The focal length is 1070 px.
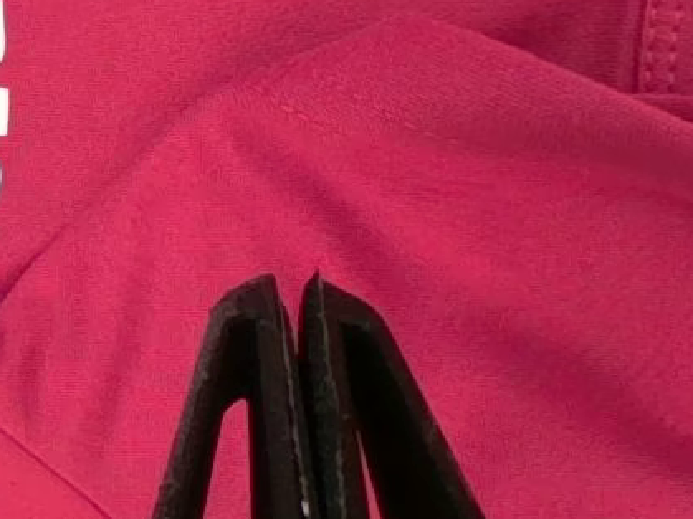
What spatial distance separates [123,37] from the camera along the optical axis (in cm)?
19.3

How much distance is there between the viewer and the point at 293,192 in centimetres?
17.9

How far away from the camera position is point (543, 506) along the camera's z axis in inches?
7.07

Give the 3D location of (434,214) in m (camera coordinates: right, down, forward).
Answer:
(0.013, -0.007, 0.175)

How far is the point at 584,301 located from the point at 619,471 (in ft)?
0.09

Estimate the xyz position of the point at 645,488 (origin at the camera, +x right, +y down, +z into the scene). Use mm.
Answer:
(47, 37, 176)

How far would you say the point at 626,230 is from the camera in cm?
17.0

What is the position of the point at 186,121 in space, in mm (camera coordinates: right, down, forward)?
(-29, -24, 185)

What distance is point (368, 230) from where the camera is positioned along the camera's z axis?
17.7 cm

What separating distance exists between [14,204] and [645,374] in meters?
0.12

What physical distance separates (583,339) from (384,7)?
2.49 inches

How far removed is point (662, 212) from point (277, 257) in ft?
0.20

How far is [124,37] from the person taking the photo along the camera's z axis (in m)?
0.19

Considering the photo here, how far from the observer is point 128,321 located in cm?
19.1

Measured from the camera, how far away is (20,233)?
20.2 centimetres

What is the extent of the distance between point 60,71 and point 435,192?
0.245 feet

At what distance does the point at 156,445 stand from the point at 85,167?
0.05m

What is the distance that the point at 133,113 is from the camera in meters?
0.19
